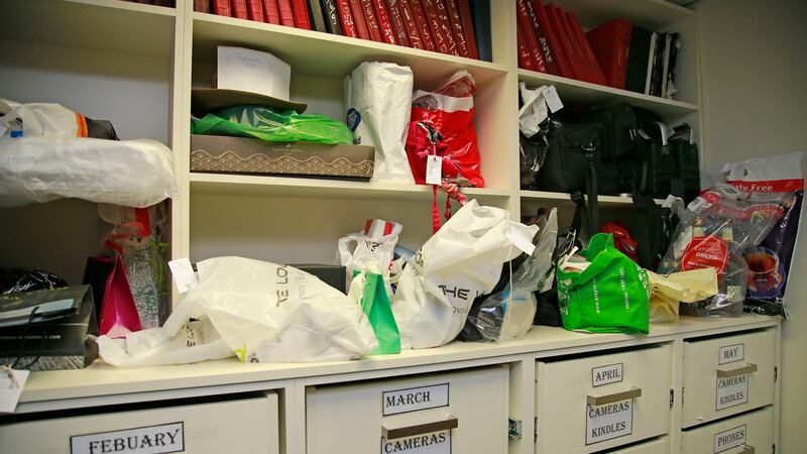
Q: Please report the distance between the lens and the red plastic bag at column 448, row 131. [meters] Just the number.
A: 1.550
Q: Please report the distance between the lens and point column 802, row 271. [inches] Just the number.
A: 67.1
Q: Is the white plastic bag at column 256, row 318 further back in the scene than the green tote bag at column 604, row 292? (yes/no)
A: No
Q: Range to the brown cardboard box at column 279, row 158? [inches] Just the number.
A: 49.5
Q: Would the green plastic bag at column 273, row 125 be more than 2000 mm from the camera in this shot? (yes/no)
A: No
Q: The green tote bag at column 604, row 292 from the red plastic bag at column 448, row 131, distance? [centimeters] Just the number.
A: 60.6
